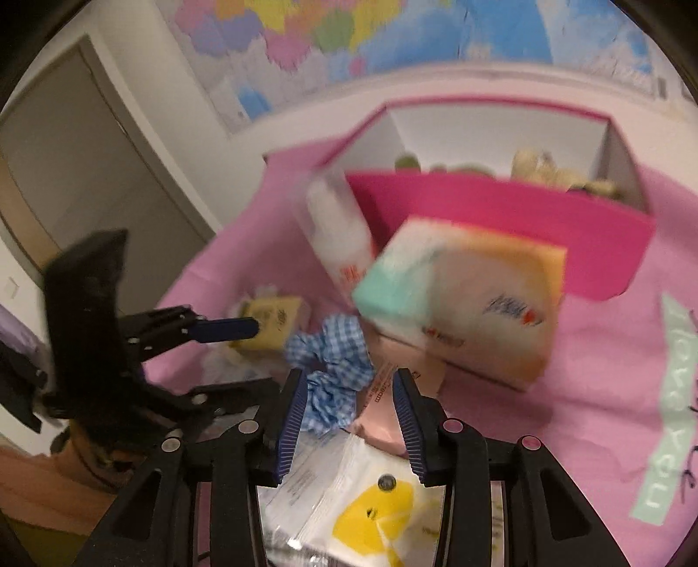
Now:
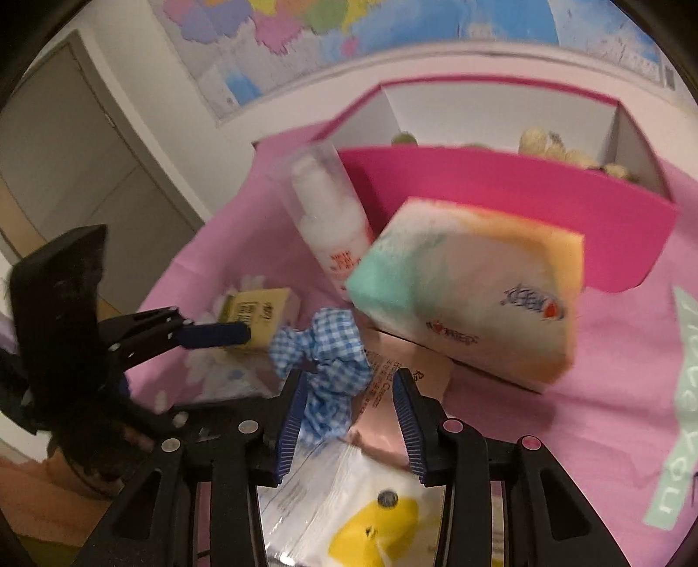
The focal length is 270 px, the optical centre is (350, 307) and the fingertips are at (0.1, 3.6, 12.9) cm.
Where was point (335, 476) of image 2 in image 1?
[340, 464]
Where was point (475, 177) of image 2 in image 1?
[468, 199]
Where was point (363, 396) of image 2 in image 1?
[366, 391]
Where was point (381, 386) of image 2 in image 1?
[382, 383]
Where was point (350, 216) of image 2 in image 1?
[356, 234]
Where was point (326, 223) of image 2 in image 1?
[335, 240]
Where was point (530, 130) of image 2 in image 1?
[523, 150]
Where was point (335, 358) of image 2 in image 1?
[342, 358]
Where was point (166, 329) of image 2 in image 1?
[180, 324]
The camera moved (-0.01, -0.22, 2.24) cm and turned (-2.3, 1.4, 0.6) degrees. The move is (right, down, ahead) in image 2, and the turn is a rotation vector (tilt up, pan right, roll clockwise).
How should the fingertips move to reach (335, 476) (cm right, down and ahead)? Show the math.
Same point in image 1: (340, 464)
Lens distortion: too large to triangulate
Estimated depth ~ 12.5 cm
Right of the camera ~ -0.8 cm
Down from the camera ~ 9.2 cm
Offset = (right, down, depth) - fingertips = (-0.8, 9.2, 12.5) - (0.1, 3.6, 12.9) = (-0.9, 5.6, -0.4) cm
Would closing now pinch that exact spot? no
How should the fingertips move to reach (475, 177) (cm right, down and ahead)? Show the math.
Same point in image 1: (468, 199)
Lens distortion: too large to triangulate
Estimated depth ~ 13.2 cm
Right of the camera ~ 7.3 cm
Down from the camera ~ -7.6 cm
Offset = (right, down, depth) - fingertips = (7.3, -7.6, 13.2) - (0.1, 3.6, 12.9) = (7.2, -11.2, 0.3) cm
Would closing now pinch that exact spot? no
